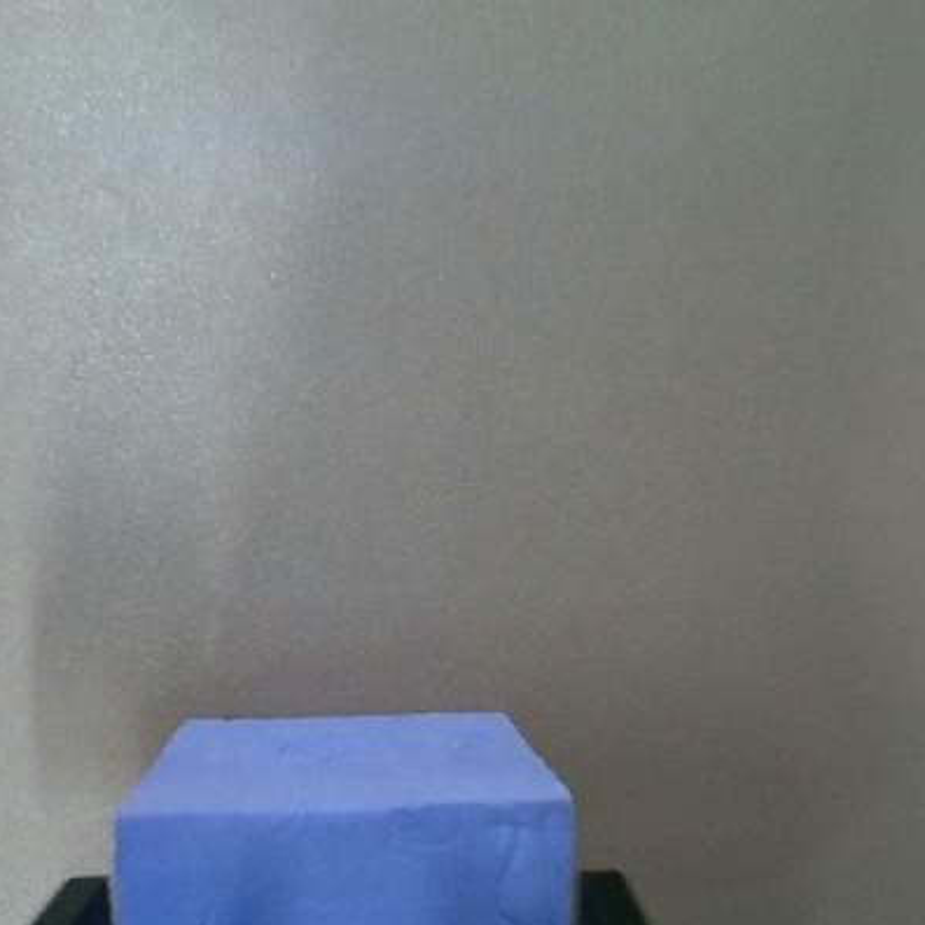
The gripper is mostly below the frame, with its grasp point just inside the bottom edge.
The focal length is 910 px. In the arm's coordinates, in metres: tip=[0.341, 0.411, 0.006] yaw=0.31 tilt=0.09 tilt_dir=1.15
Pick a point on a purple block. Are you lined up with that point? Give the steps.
Purple block: pixel (346, 886)
Where the gripper would land: (347, 893)
Offset right in the image ≈ 0.000 m
Offset up in the image ≈ 0.019 m
Image right, in the arm's axes = (cos(yaw), sin(yaw)) = (cos(0.31), sin(0.31)) = (0.952, 0.305)
Image up, in the arm's axes = (-sin(yaw), cos(yaw)) = (-0.305, 0.952)
Move = offset right × image right + offset up × image up = 0.000 × (0.952, 0.305) + 0.019 × (-0.305, 0.952) = (-0.006, 0.018) m
Goal = tip + move = (0.341, 0.411) + (-0.006, 0.018) = (0.335, 0.429) m
Length of the move = √((-0.006)² + 0.018²) = 0.019 m
Lined up (within 0.02 m)? 0.019 < 0.02, so yes
